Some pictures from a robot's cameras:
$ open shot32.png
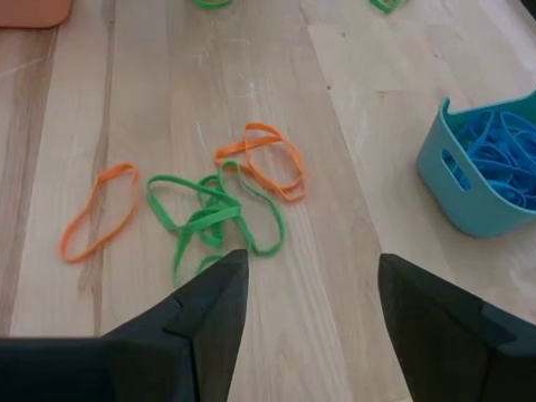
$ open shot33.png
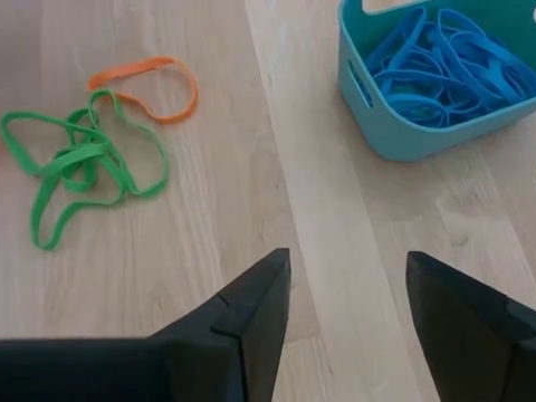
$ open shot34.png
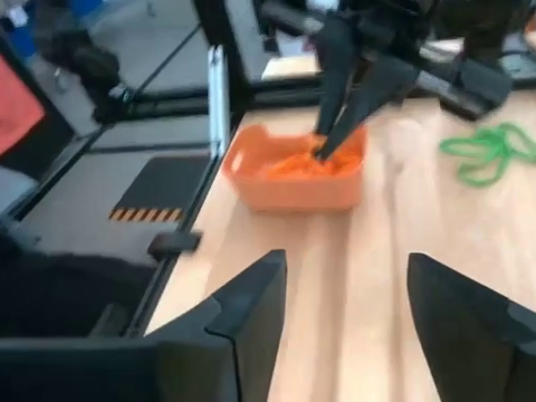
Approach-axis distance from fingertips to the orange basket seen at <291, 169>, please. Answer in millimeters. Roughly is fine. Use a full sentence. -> The approach-axis offset between the TCP and the orange basket seen at <291, 169> is 313 millimetres.
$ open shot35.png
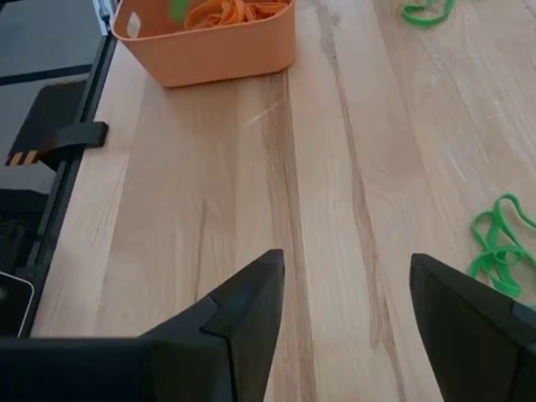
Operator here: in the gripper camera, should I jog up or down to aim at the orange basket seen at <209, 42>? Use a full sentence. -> From the wrist cam's viewpoint, getting the tool on the orange basket seen at <209, 42> means going up.
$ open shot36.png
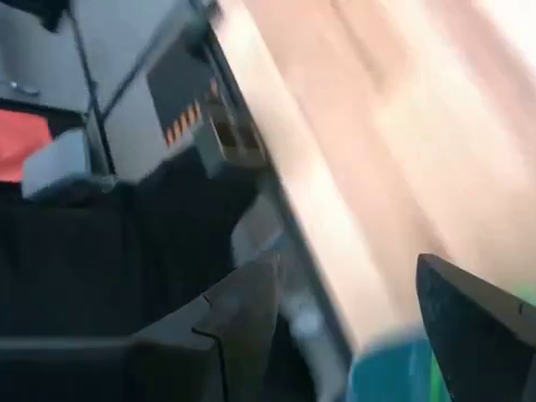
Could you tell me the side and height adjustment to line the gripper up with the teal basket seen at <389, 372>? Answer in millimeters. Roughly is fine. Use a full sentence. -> Aiming the tool tip at the teal basket seen at <389, 372> without moving forward requires 33 millimetres right and 115 millimetres down.
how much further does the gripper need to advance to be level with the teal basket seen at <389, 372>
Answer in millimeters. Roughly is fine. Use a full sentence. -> For the fingertips to be even with the teal basket seen at <389, 372>, the arm must advance 71 millimetres.
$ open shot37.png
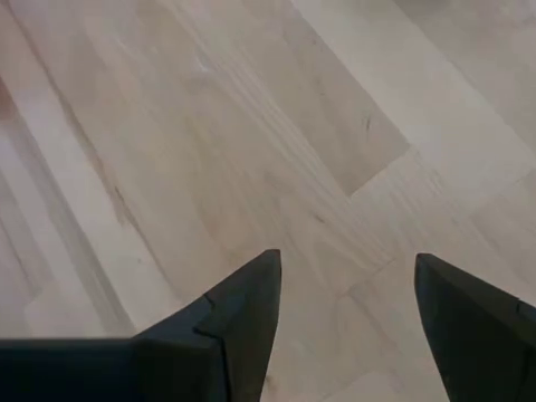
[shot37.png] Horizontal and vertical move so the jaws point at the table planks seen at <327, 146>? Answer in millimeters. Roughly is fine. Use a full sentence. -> The alignment correction needed for the table planks seen at <327, 146> in the tool frame is 4 millimetres left and 9 millimetres up.
